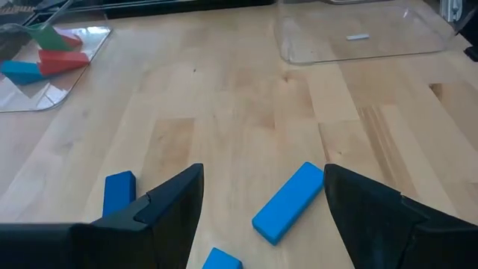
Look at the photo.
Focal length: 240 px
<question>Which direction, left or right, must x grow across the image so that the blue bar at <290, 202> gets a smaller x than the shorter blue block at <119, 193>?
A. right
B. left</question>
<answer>B</answer>
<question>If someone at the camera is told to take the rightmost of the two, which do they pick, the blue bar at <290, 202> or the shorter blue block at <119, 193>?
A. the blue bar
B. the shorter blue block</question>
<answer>A</answer>
